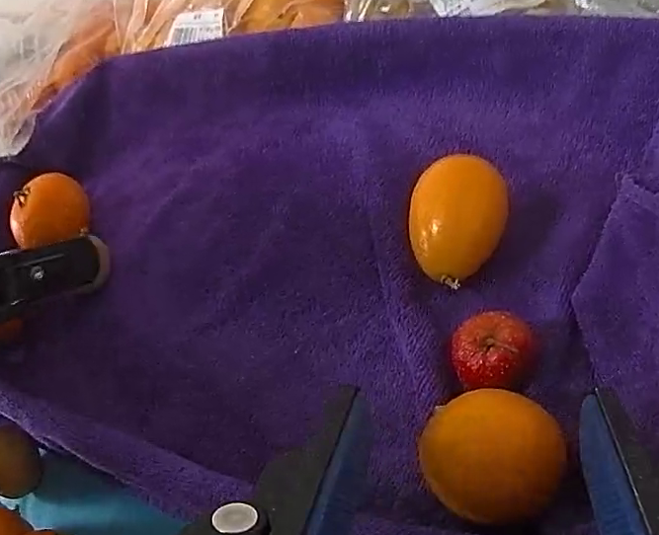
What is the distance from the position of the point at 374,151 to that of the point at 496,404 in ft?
0.45

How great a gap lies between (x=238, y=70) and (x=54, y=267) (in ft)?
0.48

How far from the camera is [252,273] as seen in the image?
22.5 centimetres

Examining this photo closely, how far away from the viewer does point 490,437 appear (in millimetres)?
127

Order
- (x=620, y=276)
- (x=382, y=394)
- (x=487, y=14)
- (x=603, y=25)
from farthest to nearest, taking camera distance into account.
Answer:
(x=487, y=14), (x=603, y=25), (x=382, y=394), (x=620, y=276)

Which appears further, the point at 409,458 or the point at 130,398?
the point at 130,398

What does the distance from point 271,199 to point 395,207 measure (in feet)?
0.19

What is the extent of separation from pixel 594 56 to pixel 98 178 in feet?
0.84

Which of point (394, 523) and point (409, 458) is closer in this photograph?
point (394, 523)

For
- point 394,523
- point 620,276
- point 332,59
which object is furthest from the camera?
point 332,59

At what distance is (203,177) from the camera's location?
281 millimetres

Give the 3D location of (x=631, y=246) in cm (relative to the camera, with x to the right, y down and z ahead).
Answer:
(8.3, -0.6, 15.3)

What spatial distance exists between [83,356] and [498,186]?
6.77 inches

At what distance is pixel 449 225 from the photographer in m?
0.18

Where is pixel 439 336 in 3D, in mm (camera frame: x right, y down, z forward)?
(32, 20, 177)

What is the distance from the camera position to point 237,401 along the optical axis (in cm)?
19.3

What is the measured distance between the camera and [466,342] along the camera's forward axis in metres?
0.16

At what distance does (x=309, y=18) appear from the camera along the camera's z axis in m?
0.32

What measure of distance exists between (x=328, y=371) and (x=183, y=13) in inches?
11.05

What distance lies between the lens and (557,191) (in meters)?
0.20

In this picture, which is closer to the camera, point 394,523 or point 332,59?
point 394,523

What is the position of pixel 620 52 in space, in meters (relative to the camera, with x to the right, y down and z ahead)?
(0.109, -0.084, 0.204)

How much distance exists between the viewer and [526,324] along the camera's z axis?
0.16 m
